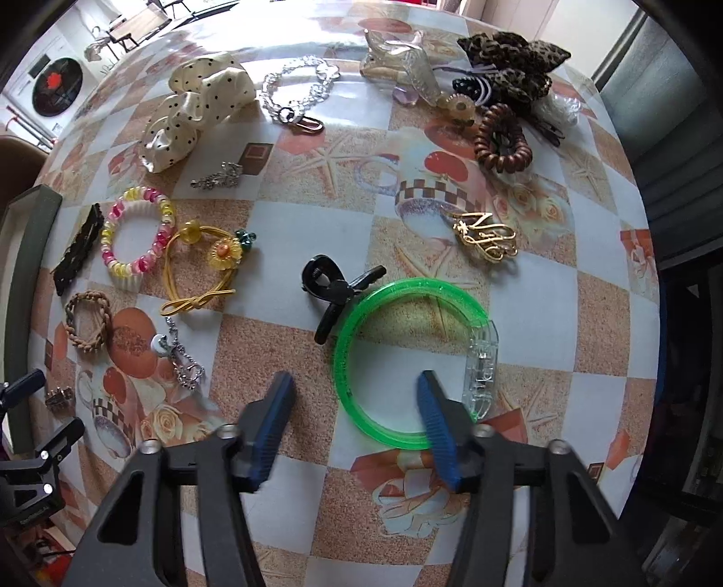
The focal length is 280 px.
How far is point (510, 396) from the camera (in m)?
0.122
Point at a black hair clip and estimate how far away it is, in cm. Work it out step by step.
Pixel: (337, 292)
Edge pixels: (305, 265), (347, 302)
Size in the image = √((347 - 305)² + (302 - 265)²) = 56 px
True size ≈ 2.3 cm
Distance = focal length × true size / size in the image = 280 × 2.3 / 56 = 11.5 cm
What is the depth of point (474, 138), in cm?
14.4
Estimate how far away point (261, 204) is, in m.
0.138
